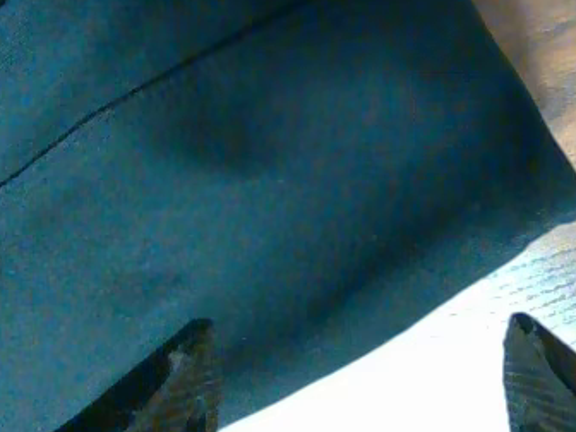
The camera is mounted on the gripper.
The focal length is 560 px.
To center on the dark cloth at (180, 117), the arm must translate left.
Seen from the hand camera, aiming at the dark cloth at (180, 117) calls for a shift up.
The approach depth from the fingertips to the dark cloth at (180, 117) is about 2.2 inches.
